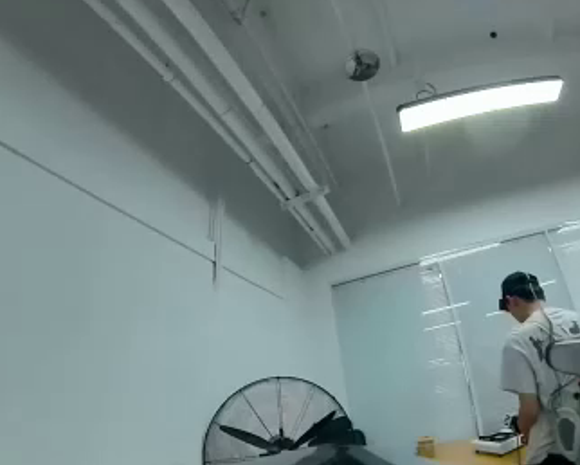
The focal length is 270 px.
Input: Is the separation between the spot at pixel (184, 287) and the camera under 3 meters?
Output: yep
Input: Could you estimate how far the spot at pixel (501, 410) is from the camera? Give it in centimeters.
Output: around 138.3 centimeters
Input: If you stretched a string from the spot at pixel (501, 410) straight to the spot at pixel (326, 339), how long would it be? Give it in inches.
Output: around 64.1 inches
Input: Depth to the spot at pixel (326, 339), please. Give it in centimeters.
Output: around 231.9 centimeters
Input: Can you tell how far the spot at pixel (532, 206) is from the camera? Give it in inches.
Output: around 79.1 inches
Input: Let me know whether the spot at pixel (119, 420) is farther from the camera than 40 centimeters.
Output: yep
